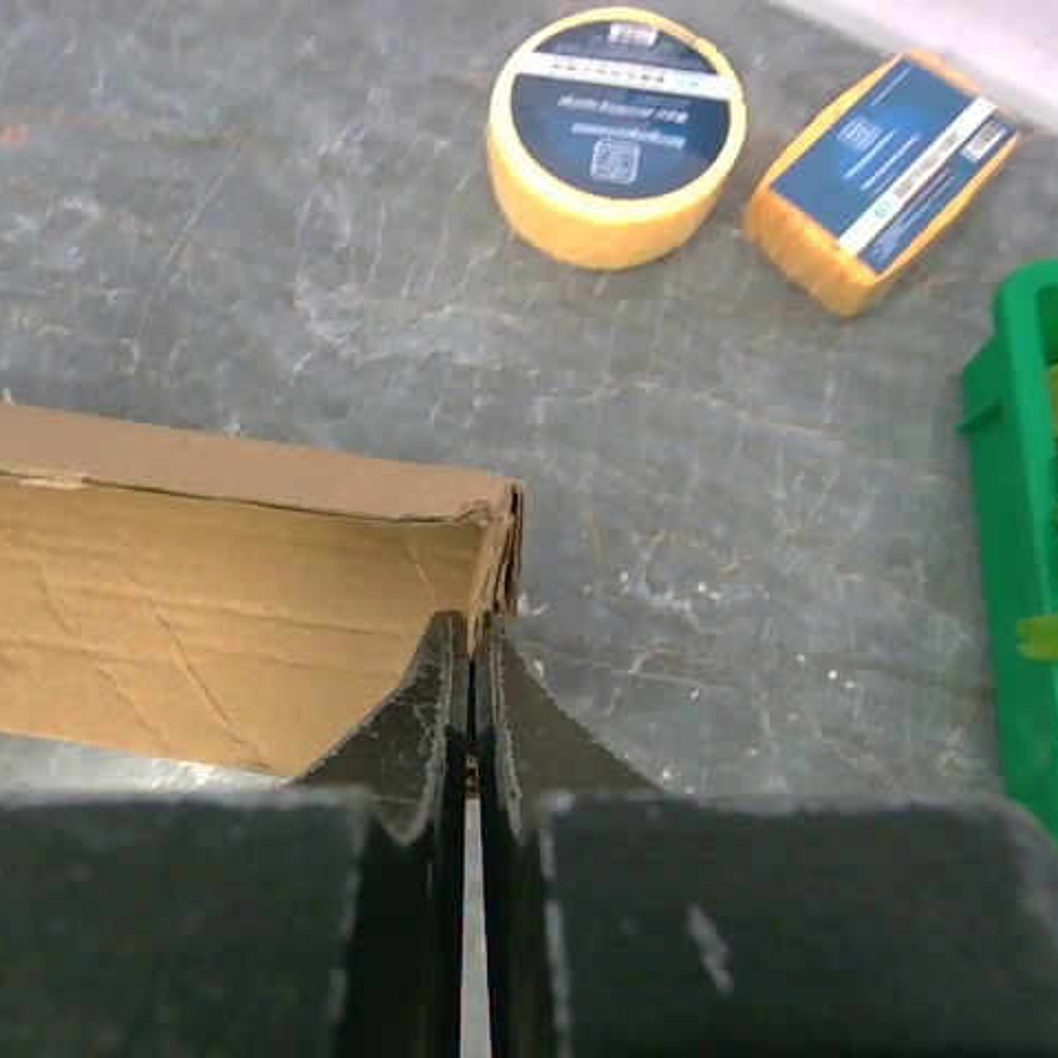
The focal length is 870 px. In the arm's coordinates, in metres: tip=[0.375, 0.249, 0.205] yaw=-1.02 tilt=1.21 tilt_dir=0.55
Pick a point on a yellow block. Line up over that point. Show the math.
Yellow block: pixel (616, 122)
Going straight down, the gripper lands at: (470, 736)
Error right in the picture ≈ 0.062 m
Error up in the picture ≈ 0.247 m
Picture right, in the arm's axes = (cos(yaw), sin(yaw)) = (cos(-1.02), sin(-1.02)) = (0.523, -0.852)
Picture up, in the arm's axes = (-sin(yaw), cos(yaw)) = (0.852, 0.523)
Move = error right * picture right + error up * picture up = 0.062 * (0.523, -0.852) + 0.247 * (0.852, 0.523) = (0.243, 0.076) m
Goal = tip + move = (0.375, 0.249) + (0.243, 0.076) = (0.618, 0.325) m
Distance to move = sqrt(0.243^2 + 0.076^2) = 0.255 m
Already lined up (within 0.02 m)? 0.255 >= 0.02, so no
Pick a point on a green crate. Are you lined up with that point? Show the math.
Green crate: pixel (1056, 309)
Going straight down, the gripper lands at: (470, 736)
Error right in the picture ≈ 0.226 m
Error up in the picture ≈ 0.152 m
Picture right, in the arm's axes = (cos(yaw), sin(yaw)) = (cos(-1.02), sin(-1.02)) = (0.523, -0.852)
Picture up, in the arm's axes = (-sin(yaw), cos(yaw)) = (0.852, 0.523)
Move = error right * picture right + error up * picture up = 0.226 * (0.523, -0.852) + 0.152 * (0.852, 0.523) = (0.248, -0.113) m
Goal = tip + move = (0.375, 0.249) + (0.248, -0.113) = (0.623, 0.136) m
Distance to move = sqrt(0.248^2 + (-0.113)^2) = 0.273 m
Lined up (within 0.02 m)? 0.273 >= 0.02, so no
